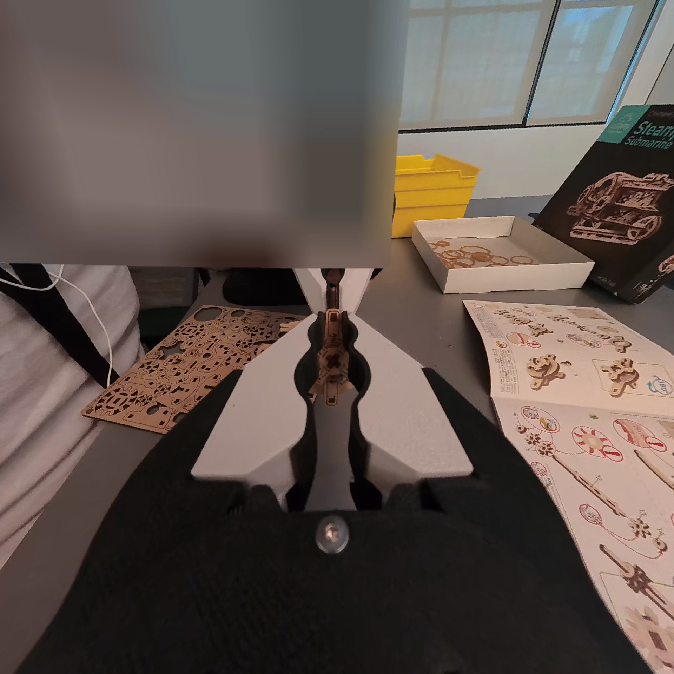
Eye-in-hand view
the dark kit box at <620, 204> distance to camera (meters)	0.322
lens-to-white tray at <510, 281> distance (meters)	0.337
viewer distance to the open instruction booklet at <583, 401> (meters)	0.212
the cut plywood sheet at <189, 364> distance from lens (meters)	0.264
